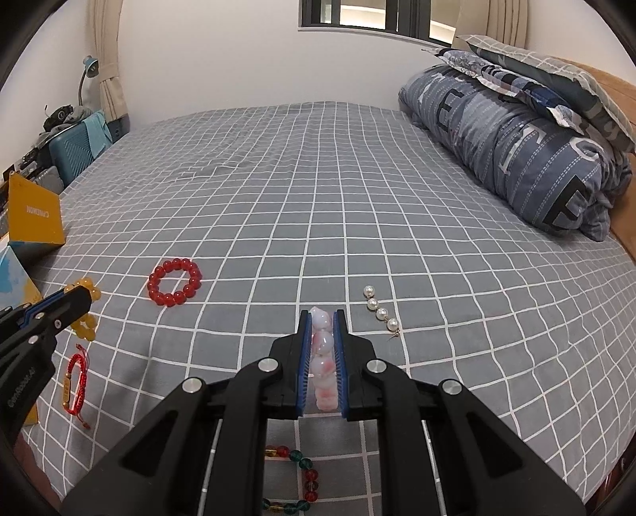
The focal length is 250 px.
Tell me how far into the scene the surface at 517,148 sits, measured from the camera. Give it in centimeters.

about 35.5 centimeters

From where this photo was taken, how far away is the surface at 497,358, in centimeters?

about 18.7 centimeters

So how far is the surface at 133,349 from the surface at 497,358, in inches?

about 14.5 inches

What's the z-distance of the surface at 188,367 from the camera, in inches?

about 7.0 inches

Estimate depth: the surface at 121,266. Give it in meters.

about 0.265 meters

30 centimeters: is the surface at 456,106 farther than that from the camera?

yes

